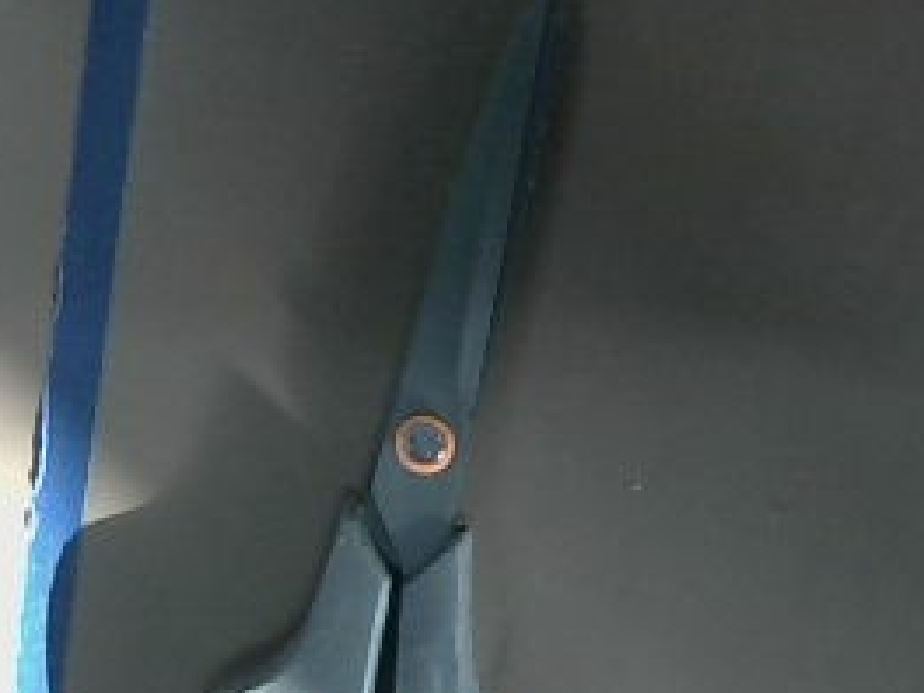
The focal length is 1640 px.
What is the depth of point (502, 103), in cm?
26.9
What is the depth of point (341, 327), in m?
0.286
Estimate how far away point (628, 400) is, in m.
0.285
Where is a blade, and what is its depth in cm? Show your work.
Pixel: (418, 495)
Opposite edges: (399, 566), (528, 7)
Apparent size = √((528 - 399)² + (566 - 7)²) = 574 px
True size ≈ 9.8 cm
Depth = focal length · true size / apparent size = 1640 · 9.8 / 574 = 28.0 cm
